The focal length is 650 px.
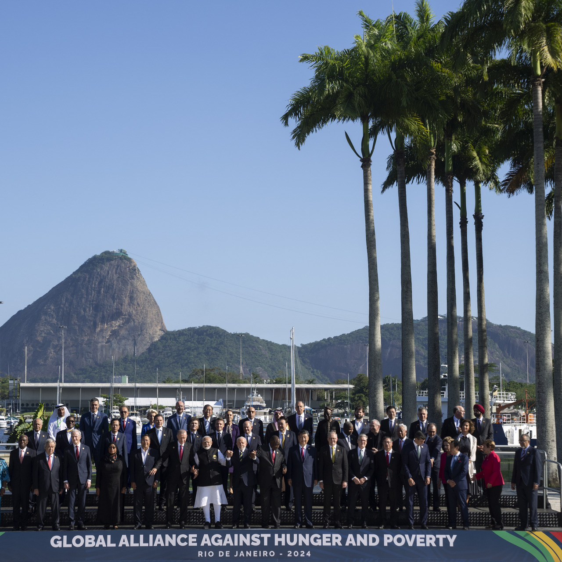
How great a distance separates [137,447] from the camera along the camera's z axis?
44.7 ft

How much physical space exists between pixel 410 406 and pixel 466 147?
1308 cm

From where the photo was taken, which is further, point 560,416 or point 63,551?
point 560,416

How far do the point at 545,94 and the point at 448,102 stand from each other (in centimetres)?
416

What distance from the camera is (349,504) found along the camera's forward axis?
43.1ft

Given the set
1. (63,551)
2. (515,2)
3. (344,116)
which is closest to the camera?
(63,551)

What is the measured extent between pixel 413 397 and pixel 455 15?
43.2 ft

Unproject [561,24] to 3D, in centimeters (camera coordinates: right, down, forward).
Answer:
(822, -750, 1892)

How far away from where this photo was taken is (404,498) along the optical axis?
44.8 ft

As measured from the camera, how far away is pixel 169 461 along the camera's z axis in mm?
13164

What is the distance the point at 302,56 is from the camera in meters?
23.8

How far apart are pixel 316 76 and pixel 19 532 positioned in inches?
701

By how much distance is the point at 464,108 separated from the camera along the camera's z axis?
26.3m

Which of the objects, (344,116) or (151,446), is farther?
(344,116)

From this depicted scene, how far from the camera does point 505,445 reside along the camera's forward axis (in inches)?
635

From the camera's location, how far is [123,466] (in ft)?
43.4

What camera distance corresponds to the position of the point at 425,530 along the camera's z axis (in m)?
12.8

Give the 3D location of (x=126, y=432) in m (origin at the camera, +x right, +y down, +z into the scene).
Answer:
(-3.24, 3.19, 13.57)

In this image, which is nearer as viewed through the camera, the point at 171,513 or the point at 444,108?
the point at 171,513

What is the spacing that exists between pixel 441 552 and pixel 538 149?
12714mm

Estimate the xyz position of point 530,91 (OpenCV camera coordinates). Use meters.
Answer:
(8.47, -6.44, 21.97)

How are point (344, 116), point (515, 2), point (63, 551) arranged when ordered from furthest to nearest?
point (344, 116)
point (515, 2)
point (63, 551)

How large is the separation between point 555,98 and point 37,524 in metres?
19.3
